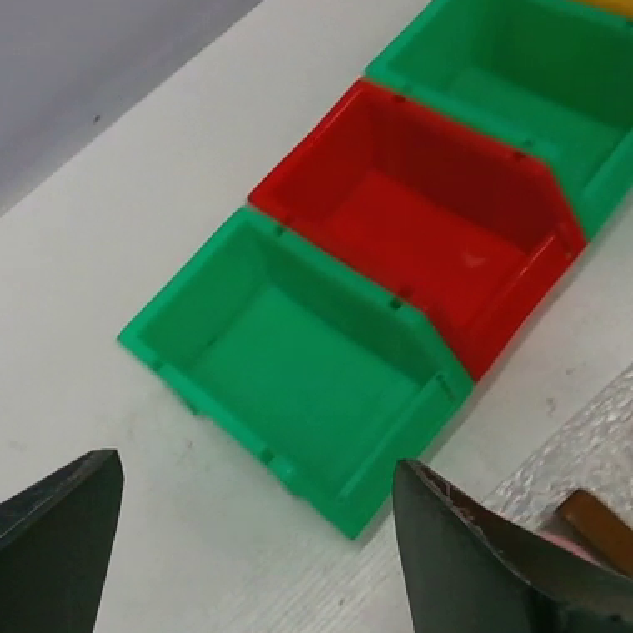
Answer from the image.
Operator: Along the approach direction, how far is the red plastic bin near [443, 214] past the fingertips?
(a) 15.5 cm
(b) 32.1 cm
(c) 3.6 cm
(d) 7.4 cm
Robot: b
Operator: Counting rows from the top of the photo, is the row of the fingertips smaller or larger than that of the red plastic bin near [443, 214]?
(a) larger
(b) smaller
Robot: a
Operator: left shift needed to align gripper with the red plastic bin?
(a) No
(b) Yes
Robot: a
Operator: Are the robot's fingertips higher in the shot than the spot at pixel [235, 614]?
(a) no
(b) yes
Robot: b
